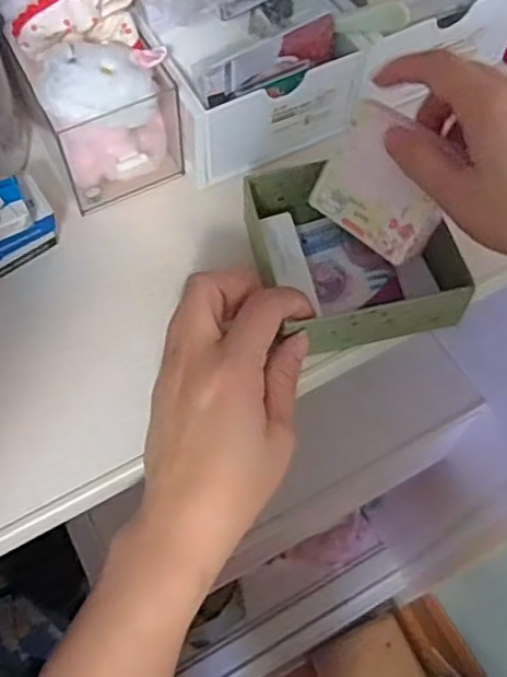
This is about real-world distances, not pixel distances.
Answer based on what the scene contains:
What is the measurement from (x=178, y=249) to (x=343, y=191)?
10.1cm

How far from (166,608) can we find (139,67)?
0.27 meters

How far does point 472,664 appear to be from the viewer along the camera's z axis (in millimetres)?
1254

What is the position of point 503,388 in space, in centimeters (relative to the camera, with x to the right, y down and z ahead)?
(24.2, 4.7, 69.6)

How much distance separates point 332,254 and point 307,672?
1072mm

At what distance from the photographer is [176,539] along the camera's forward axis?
295mm

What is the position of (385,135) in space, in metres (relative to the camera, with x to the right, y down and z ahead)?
(0.065, -0.102, 0.338)

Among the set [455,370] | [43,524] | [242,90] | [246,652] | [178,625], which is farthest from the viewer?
[246,652]

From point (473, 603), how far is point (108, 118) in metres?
0.99

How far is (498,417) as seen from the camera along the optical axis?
70.9 cm

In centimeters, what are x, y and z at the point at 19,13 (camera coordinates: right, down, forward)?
(-13.1, -18.1, 35.8)

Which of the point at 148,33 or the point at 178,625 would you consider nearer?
the point at 178,625

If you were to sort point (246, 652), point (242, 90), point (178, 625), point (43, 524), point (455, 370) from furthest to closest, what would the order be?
point (246, 652) → point (455, 370) → point (242, 90) → point (43, 524) → point (178, 625)

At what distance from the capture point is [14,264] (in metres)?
0.39

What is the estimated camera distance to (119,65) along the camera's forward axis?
352 mm

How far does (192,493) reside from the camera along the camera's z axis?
296 mm

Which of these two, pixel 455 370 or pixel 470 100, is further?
pixel 455 370

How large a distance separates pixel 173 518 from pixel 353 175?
0.19 metres

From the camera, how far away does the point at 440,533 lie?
1.02 metres

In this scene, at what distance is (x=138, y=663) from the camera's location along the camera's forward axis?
28.9cm

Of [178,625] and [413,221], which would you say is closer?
[178,625]

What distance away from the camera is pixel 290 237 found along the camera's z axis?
0.38 metres

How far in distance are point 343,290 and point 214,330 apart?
93mm
